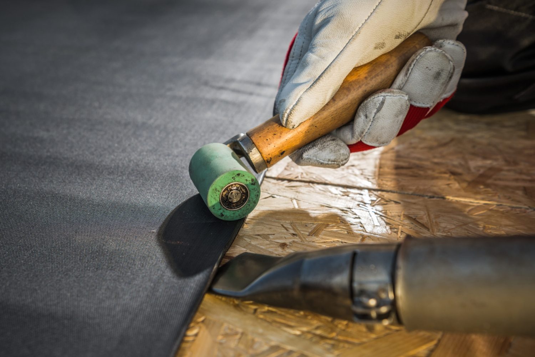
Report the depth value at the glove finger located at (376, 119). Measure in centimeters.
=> Approximately 32.5 cm.
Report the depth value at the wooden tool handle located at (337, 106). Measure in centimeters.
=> Approximately 32.2 cm.
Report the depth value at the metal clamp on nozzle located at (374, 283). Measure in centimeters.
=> Approximately 25.5 cm.
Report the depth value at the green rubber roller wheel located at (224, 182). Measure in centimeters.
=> Approximately 30.8 cm.
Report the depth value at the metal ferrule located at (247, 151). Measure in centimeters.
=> Approximately 31.9 cm.
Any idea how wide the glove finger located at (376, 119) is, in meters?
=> 0.026 m wide.
